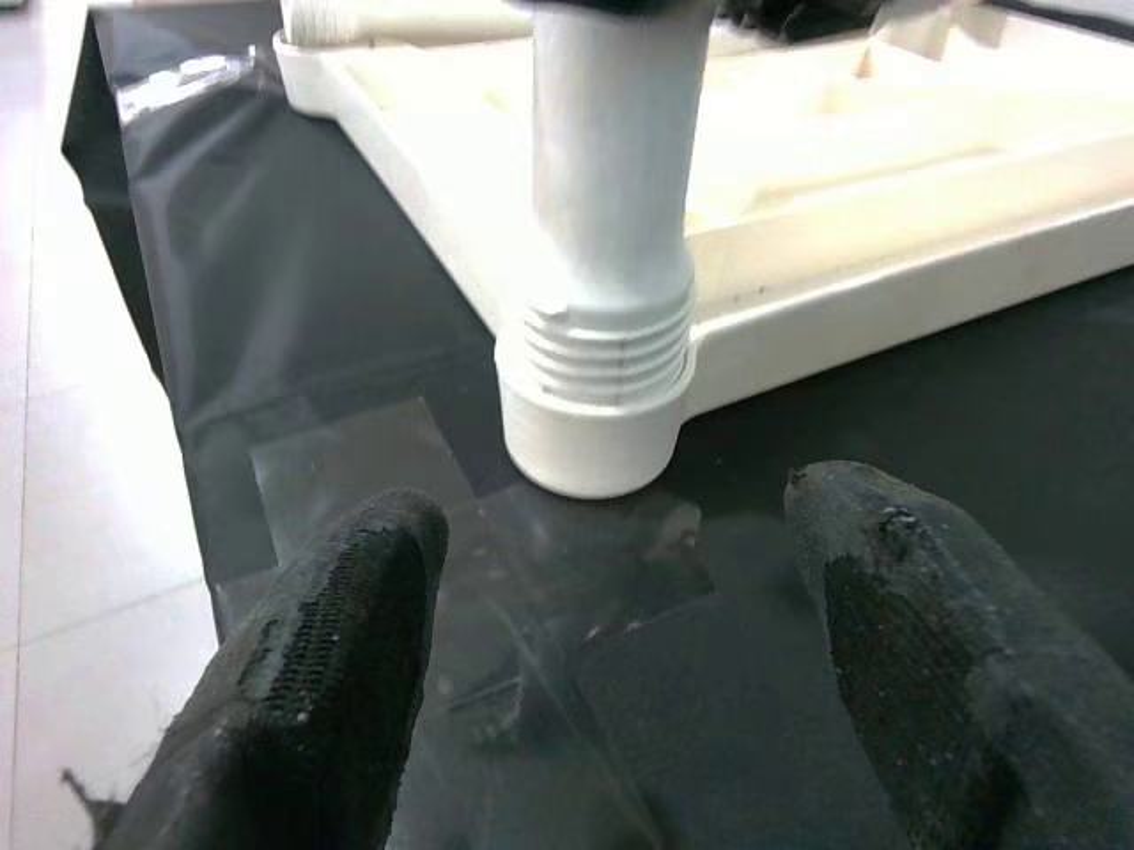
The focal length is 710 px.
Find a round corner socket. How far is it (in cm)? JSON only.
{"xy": [580, 450], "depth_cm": 18.7}
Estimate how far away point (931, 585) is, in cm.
6.8
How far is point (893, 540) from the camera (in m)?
0.074
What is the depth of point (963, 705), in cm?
6.1
